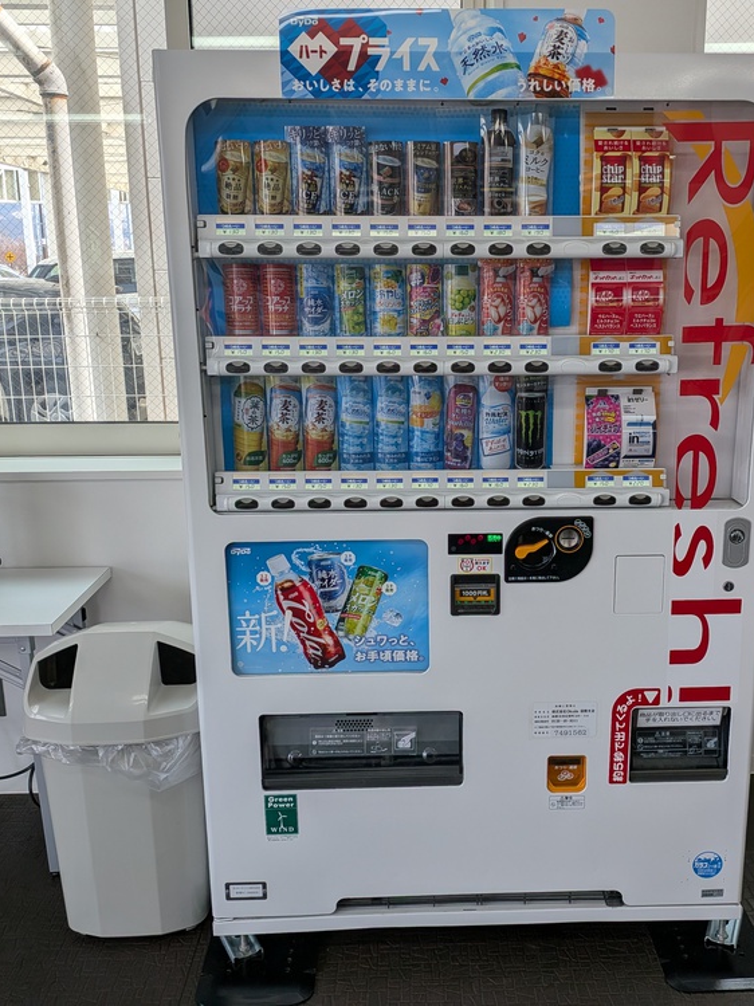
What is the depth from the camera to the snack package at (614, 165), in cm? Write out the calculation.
Edges: (613, 126), (611, 215)
Actual size across the line of sight: about 16.7 cm
Size in the image = sqrt((613 - 611)^2 + (215 - 126)^2) = 89 px
Focal length: about 930 px
Depth = focal length * actual size / size in the image = 930 * 16.7 / 89 = 174.5 cm
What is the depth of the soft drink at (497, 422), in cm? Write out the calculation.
Edges: (496, 375), (494, 469)
Actual size across the line of sight: about 19.2 cm
Size in the image = sqrt((496 - 494)^2 + (469 - 375)^2) = 94 px
Depth = focal length * actual size / size in the image = 930 * 19.2 / 94 = 190.0 cm
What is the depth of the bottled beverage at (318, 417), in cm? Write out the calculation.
Edges: (319, 376), (320, 470)
Actual size across the line of sight: about 19.1 cm
Size in the image = sqrt((320 - 319)^2 + (470 - 376)^2) = 94 px
Depth = focal length * actual size / size in the image = 930 * 19.1 / 94 = 189.0 cm
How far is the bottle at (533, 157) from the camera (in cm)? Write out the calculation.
Edges: (537, 110), (533, 216)
Actual size across the line of sight: about 20.4 cm
Size in the image = sqrt((537 - 533)^2 + (216 - 110)^2) = 106 px
Depth = focal length * actual size / size in the image = 930 * 20.4 / 106 = 179.0 cm
